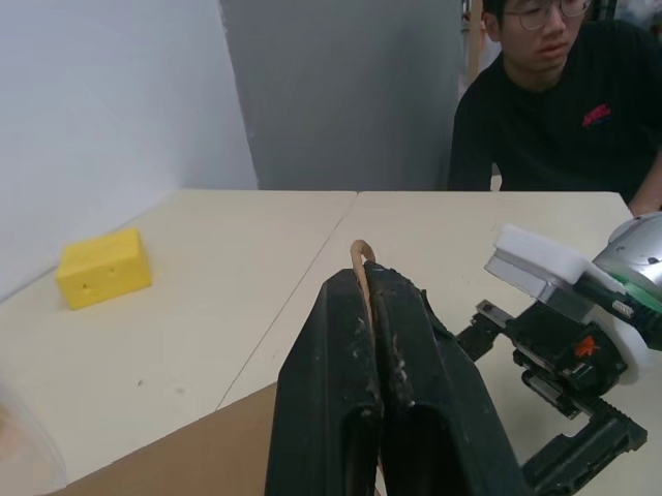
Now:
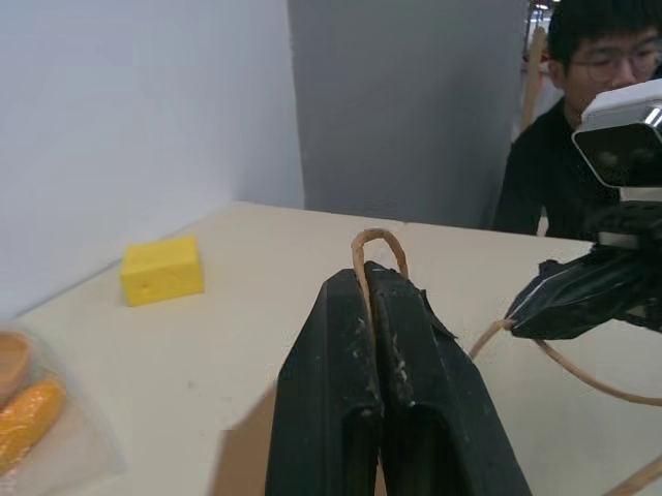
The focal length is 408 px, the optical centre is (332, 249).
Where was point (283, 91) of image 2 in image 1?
[219, 67]
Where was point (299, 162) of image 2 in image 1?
[245, 142]
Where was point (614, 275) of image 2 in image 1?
moved
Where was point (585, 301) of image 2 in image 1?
moved
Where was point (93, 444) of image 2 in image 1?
[34, 462]
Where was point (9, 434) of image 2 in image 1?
out of view
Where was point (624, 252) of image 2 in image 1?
moved
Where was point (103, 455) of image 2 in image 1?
[46, 471]
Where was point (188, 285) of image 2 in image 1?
[133, 280]
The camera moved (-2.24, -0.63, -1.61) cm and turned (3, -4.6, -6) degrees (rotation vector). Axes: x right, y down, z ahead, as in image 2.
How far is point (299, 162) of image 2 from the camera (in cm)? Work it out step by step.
In image 1: (245, 142)
Lens distortion: small
Corrected for the turn = (245, 142) rotated by (-3, 4.6, 6) degrees = (290, 159)
Disparity in x = 290 - 299 = -9 px, too small to triangulate
Depth: about 102.7 cm
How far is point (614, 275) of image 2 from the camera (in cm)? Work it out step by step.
In image 1: it moved, so can't triangulate
Depth: about 16.5 cm
